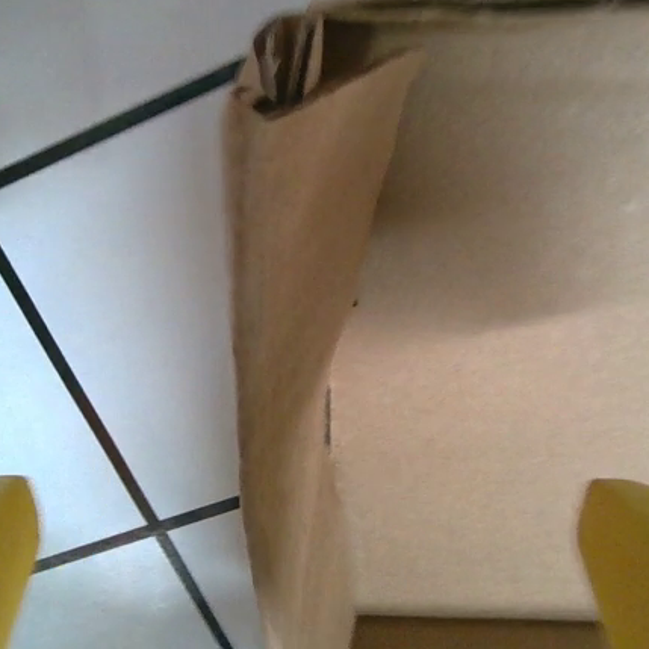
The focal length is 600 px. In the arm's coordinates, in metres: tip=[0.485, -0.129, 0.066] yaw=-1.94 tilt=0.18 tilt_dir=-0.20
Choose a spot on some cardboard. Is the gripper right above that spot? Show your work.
Cardboard: pixel (565, 279)
Spot straight below the gripper: (311, 378)
Offset right in the image ≈ 0.056 m
Offset up in the image ≈ 0.024 m
Image right, in the arm's axes = (cos(yaw), sin(yaw)) = (cos(-1.94), sin(-1.94)) = (-0.361, -0.933)
Image up, in the arm's axes = (-sin(yaw), cos(yaw)) = (0.933, -0.361)
Move = offset right · image right + offset up · image up = 0.056 · (-0.361, -0.933) + 0.024 · (0.933, -0.361) = (0.002, -0.061) m
Goal = tip + move = (0.485, -0.129) + (0.002, -0.061) = (0.487, -0.190) m
Distance to move = √(0.002² + (-0.061)²) = 0.061 m
Lined up (within 0.02 m)? 0.061 ≥ 0.02, so no
